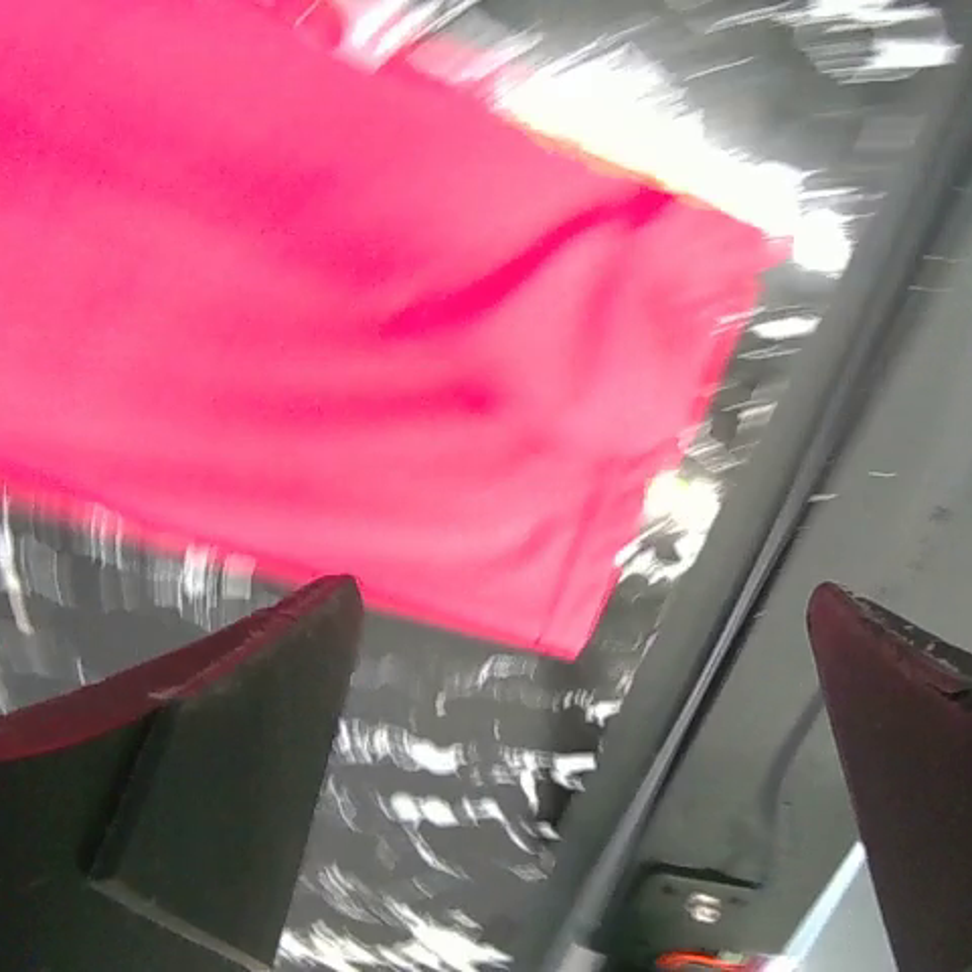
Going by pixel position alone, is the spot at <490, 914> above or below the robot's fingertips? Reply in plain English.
The spot at <490, 914> appears below the robot's fingertips in the frame.
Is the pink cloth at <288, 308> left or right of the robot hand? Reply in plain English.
To reach the pink cloth at <288, 308>, the hand has to go left.
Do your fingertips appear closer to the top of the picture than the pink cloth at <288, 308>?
Nope.
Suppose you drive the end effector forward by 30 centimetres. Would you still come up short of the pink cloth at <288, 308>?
Nope
